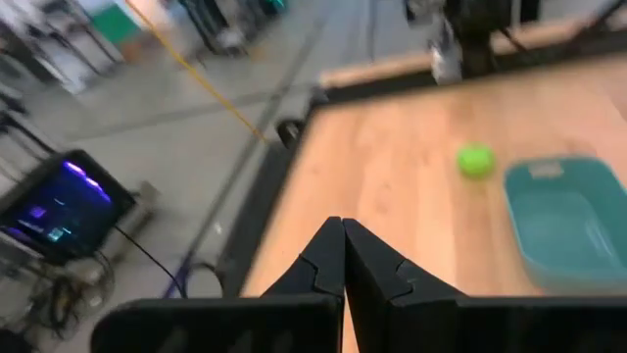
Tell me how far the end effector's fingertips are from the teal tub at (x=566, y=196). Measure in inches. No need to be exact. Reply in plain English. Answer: The distance separating the teal tub at (x=566, y=196) from the fingertips is 16in.
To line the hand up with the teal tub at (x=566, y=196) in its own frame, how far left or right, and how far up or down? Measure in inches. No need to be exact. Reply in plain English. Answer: The alignment correction needed for the teal tub at (x=566, y=196) in the gripper's own frame is 12in to the right and 4in down.
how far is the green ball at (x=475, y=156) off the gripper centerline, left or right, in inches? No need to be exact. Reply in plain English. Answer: In the left-right direction, the green ball at (x=475, y=156) is displaced from the claw by 9in to the right.
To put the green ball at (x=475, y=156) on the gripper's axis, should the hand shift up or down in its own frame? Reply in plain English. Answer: In gripper coordinates, pointing straight at the green ball at (x=475, y=156) requires the gripper to move down.
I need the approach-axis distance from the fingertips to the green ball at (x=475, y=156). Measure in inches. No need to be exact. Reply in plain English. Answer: To be level with the green ball at (x=475, y=156), the gripper must still advance 13in.
